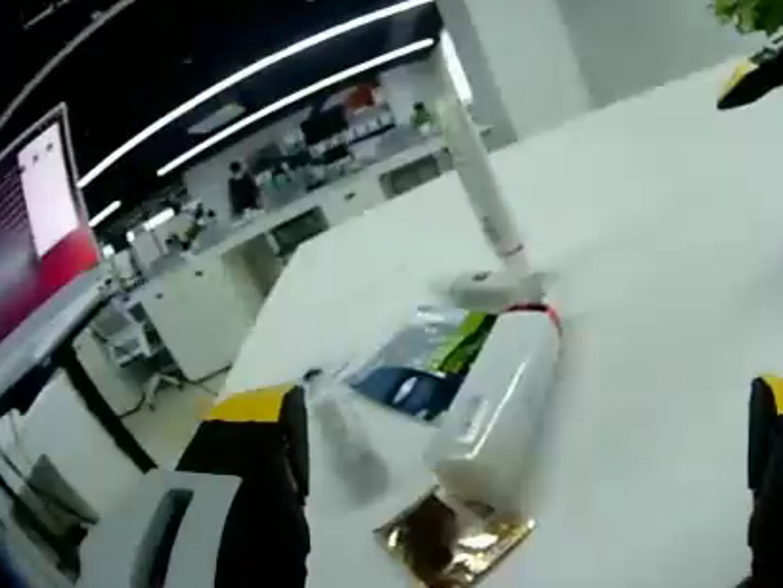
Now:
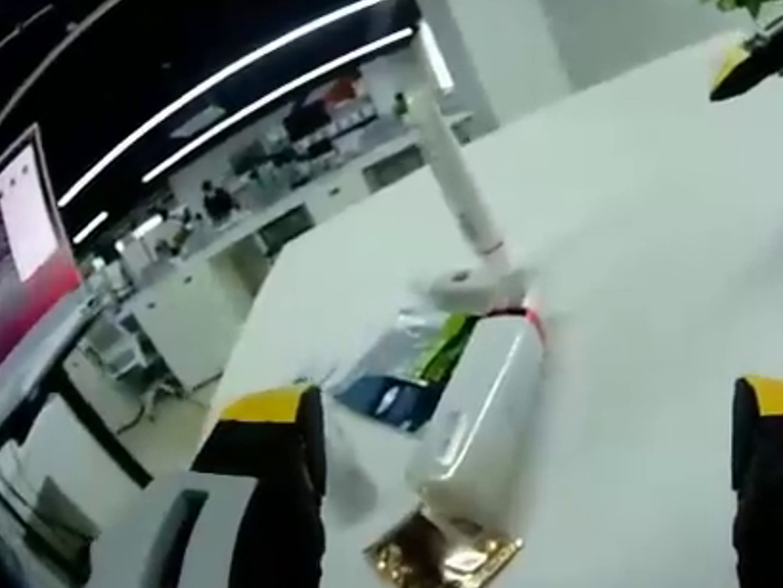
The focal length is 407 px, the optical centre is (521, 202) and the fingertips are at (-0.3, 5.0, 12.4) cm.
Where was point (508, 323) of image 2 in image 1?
[528, 318]
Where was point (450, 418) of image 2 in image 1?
[472, 403]
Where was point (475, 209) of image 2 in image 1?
[499, 213]
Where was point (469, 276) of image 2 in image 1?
[489, 277]
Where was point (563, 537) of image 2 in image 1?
[575, 521]
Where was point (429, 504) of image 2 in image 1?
[444, 486]
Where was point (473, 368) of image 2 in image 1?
[493, 361]
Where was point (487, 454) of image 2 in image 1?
[506, 439]
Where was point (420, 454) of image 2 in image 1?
[437, 438]
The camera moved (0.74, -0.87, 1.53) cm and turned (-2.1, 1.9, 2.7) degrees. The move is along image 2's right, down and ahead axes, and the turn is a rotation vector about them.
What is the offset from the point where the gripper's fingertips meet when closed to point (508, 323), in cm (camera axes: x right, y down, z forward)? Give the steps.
Same point in image 1: (528, 318)
Lens distortion: small
With the camera's turn undone = (528, 318) rotated by (2.1, -1.9, -2.7) degrees = (520, 302)
Disparity in y = 302 − 323 = -21 px
Pixels from centre = 302 − 202 = 100 px
Depth = (focal length × move down − pixels from centre × move ahead) / disparity = (407 × (-0.87) − 100 × 1.53) / (-21) = (-354.09 − 153) / (-21) = -507.09 / (-21) = 24.1 cm
Right of the camera ≈ -0.8 cm
Down from the camera ≈ 7.4 cm
From the fingertips = (right, down, depth) − fingertips = (-0.8, 7.4, 24.1) − (-0.3, 5.0, 12.4) = (-0.5, 2.4, 11.7) cm
Between the fingers? no
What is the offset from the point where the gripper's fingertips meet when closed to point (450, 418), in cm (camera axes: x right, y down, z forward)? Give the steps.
Same point in image 1: (472, 403)
Lens distortion: too large to triangulate
Estimated depth ≈ 17.4 cm
Right of the camera ≈ -3.4 cm
Down from the camera ≈ 10.4 cm
From the fingertips = (right, down, depth) − fingertips = (-3.4, 10.4, 17.4) − (-0.3, 5.0, 12.4) = (-3.1, 5.4, 5.0) cm
Between the fingers? no
